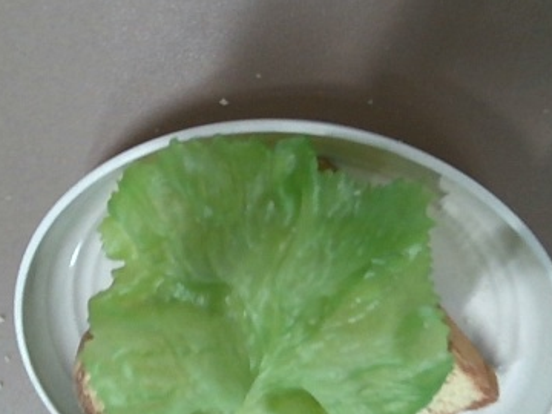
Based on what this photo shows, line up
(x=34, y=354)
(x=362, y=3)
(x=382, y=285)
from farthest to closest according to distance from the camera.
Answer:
(x=34, y=354), (x=362, y=3), (x=382, y=285)

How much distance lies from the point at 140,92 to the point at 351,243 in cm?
9.2

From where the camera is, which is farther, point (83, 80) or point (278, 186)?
point (83, 80)

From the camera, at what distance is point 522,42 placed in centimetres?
17.1

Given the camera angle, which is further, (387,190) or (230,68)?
(230,68)

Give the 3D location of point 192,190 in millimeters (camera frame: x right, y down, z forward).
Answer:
(-21, -4, 152)

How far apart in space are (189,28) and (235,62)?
0.017 meters

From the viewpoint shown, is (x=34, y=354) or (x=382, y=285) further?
(x=34, y=354)

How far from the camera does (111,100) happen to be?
0.200 meters

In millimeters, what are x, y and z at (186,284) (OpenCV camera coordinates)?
(-22, 19, 147)

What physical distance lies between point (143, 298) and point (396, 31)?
105 mm

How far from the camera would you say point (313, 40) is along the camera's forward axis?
180 millimetres

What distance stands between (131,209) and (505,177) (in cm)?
12.0

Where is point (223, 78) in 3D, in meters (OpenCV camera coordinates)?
(-0.017, -0.041, 0.190)

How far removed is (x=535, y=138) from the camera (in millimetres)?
186

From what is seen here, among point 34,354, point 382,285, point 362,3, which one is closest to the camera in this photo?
point 382,285

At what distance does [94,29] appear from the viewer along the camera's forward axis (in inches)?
7.41

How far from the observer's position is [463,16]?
17.0 centimetres

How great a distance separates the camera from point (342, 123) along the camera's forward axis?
0.192 metres

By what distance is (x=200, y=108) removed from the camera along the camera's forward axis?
0.197 metres

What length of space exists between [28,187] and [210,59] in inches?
3.47

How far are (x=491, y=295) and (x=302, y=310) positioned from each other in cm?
9.4

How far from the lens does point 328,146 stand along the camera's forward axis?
0.180m
